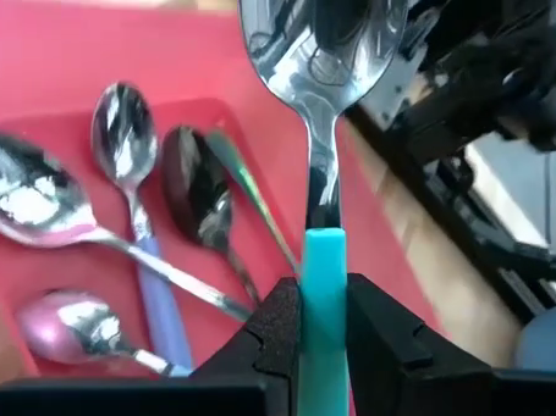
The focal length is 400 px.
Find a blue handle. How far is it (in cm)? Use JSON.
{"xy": [323, 389], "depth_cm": 8.9}
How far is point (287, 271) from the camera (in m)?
0.251
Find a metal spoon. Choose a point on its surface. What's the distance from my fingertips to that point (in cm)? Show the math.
Where the fingertips would meet: at (316, 292), depth ≈ 11.0 cm
Metal spoon: at (196, 188), depth ≈ 20.6 cm
Ahead = object depth - fingertip depth = 20.6 - 11.0 = 9.6 cm
Right of the fingertips ≈ -5.3 cm
Down from the fingertips ≈ -3.7 cm
Distance = √(ahead² + right² + down²) = √(9.6² + (-5.3)² + (-3.7)²) = 11.6 cm
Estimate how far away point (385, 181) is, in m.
0.357
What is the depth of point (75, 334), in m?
0.163
